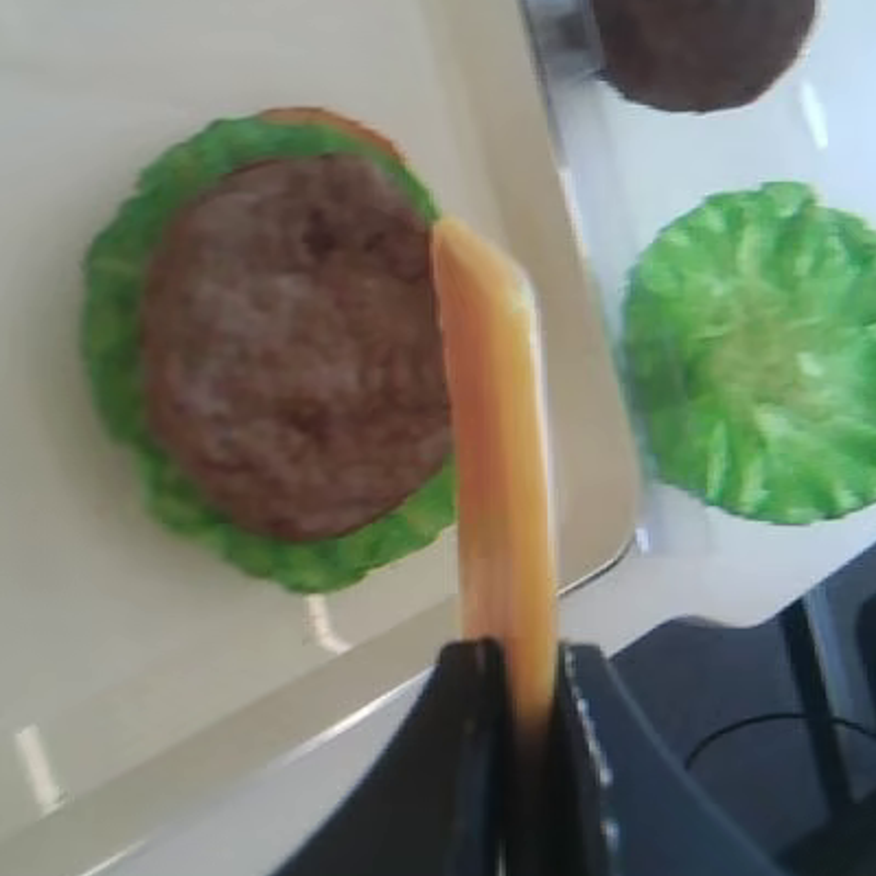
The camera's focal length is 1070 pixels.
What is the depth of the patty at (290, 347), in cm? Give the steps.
Real size ≈ 8.8 cm
Opposite edges: (269, 160), (312, 539)
Size in pixels = sqrt((312 - 269)^2 + (539 - 160)^2) = 381 px
Depth = focal length * real size / size in pixels = 1070 * 8.8 / 381 = 24.7 cm
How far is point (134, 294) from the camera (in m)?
0.246
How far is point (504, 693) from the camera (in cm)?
10.4
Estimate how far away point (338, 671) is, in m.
0.291
